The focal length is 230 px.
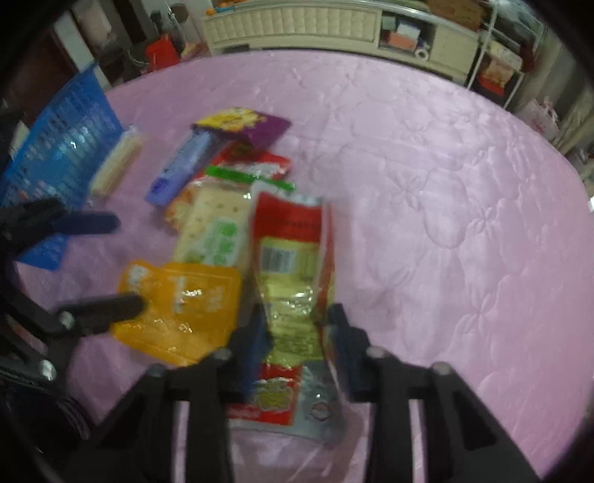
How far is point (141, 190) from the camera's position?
0.572 ft

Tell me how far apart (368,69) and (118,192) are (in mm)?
327

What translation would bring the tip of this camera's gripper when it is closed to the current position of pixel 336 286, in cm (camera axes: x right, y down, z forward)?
(2.1, -1.6, 0.2)

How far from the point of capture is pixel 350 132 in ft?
0.56

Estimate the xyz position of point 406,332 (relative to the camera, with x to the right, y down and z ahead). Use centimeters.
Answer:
(6.5, 4.8, 11.9)

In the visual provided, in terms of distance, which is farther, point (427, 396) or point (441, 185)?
point (441, 185)

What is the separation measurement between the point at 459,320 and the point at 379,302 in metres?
0.06

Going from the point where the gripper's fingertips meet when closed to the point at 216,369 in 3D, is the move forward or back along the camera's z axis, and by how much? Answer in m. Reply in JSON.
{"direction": "back", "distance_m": 0.060}

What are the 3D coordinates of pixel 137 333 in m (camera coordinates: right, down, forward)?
(-0.099, 0.050, 0.107)

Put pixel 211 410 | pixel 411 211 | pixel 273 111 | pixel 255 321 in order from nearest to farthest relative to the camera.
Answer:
pixel 211 410 < pixel 255 321 < pixel 411 211 < pixel 273 111

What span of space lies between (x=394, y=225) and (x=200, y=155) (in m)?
0.16

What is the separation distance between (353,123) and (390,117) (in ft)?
0.13

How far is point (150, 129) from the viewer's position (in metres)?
0.21

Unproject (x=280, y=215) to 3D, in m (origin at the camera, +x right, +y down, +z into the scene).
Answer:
(-0.010, -0.021, 0.130)

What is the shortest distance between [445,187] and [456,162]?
3.7cm

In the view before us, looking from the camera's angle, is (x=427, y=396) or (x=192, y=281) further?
(x=192, y=281)

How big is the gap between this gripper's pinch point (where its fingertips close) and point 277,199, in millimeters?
69

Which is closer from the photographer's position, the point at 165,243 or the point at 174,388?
the point at 174,388

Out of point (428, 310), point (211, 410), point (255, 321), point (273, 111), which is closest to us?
point (211, 410)

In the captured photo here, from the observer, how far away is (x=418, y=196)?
0.15m

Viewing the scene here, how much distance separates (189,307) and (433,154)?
8.49 inches

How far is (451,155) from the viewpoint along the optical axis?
156mm

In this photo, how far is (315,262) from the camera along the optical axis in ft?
0.41

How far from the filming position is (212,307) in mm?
117

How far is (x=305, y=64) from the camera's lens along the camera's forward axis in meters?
0.22

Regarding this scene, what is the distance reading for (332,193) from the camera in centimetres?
15.2

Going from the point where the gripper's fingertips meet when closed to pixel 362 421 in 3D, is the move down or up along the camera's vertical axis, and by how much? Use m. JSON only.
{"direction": "down", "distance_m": 0.064}
